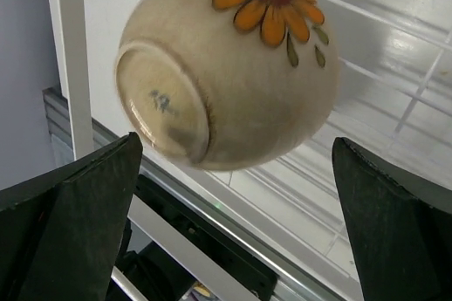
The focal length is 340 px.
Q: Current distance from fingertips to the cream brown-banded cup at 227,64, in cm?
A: The fingertips are 4.0 centimeters from the cream brown-banded cup at 227,64.
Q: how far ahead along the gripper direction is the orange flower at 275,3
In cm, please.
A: Estimated 3.7 centimeters.
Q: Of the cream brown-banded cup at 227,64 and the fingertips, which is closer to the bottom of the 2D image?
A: The fingertips are closer to the bottom edge than the cream brown-banded cup at 227,64.
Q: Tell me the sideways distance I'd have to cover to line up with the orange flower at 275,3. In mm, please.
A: 16 millimeters right to line up with the orange flower at 275,3.
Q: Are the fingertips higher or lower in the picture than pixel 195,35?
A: The fingertips are lower in the picture.
